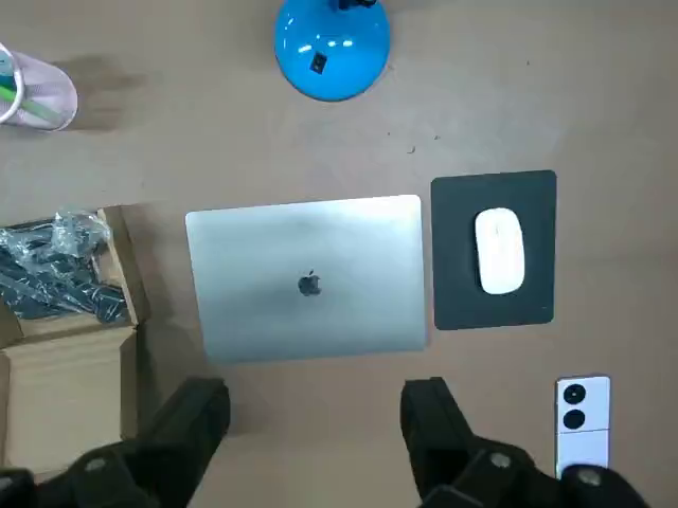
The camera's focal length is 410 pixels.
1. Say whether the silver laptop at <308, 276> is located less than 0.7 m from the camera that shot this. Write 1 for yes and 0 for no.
1
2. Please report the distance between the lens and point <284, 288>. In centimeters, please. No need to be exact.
roughly 55 cm
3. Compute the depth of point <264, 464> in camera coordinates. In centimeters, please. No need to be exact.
roughly 61 cm
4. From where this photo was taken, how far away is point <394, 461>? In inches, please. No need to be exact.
roughly 24 in
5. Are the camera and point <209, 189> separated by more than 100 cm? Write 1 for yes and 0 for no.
0
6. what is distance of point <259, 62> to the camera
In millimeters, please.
roughly 503 mm
